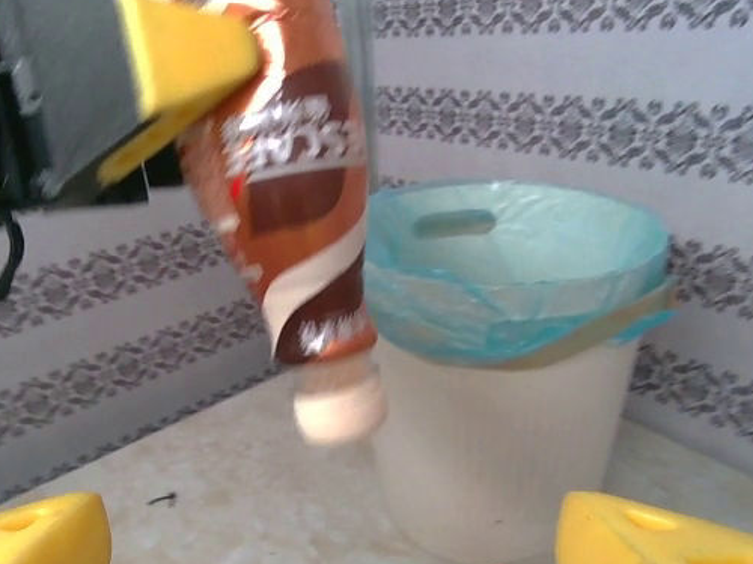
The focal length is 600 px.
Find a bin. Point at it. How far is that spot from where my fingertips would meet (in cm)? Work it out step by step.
Where the fingertips would meet: at (334, 521), depth ≈ 9.3 cm
Bin: at (515, 295), depth ≈ 40.1 cm
Forward = object depth - fingertip depth = 40.1 - 9.3 = 30.8 cm
Right of the fingertips ≈ 12.5 cm
Down from the fingertips ≈ -3.7 cm
Total distance = sqrt(forward^2 + right^2 + down^2) = sqrt(30.8^2 + 12.5^2 + (-3.7)^2) = 33.4 cm
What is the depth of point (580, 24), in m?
0.62
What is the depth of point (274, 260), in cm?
18.5
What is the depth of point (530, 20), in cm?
65.8
